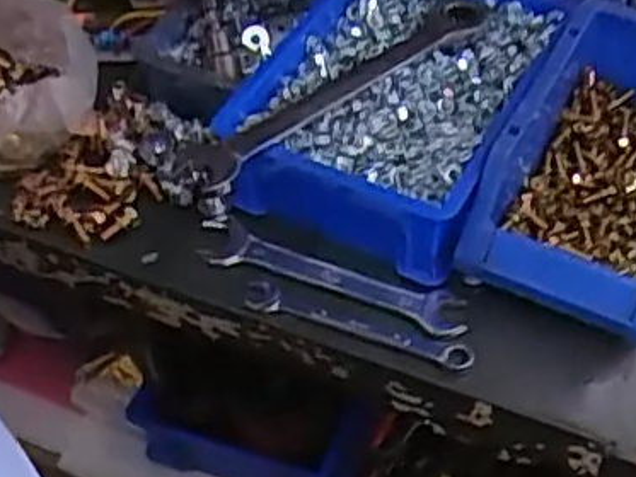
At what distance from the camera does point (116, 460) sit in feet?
2.93

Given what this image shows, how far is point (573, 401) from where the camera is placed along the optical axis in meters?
0.47

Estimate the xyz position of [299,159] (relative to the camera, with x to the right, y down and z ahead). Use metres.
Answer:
(-0.010, -0.042, 0.518)

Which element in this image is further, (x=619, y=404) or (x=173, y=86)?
(x=173, y=86)

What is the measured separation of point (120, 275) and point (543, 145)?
9.92 inches

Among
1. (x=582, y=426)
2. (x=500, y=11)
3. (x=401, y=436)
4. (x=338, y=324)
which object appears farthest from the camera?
(x=401, y=436)

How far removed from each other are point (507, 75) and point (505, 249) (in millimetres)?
115

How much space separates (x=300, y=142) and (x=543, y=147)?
0.14 metres

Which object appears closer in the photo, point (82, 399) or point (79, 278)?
point (79, 278)

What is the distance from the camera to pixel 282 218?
0.56 m

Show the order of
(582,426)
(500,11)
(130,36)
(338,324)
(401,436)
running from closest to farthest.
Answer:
(582,426), (338,324), (500,11), (130,36), (401,436)

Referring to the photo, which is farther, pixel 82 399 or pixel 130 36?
pixel 82 399

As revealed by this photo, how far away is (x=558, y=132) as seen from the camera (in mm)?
556

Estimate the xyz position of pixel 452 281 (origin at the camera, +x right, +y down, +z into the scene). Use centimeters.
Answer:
(7.4, 2.4, 51.9)

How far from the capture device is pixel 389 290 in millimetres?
516

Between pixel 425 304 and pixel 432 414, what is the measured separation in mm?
61

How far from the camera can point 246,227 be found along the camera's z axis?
22.32 inches

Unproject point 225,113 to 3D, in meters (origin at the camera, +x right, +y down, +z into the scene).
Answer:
(-0.051, -0.069, 0.536)

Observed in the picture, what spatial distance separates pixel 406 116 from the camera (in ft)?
1.78

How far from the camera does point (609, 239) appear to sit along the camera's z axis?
0.52 m

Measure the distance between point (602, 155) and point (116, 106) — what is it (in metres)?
0.29

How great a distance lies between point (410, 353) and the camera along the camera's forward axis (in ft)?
1.64

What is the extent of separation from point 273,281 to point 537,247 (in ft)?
0.48
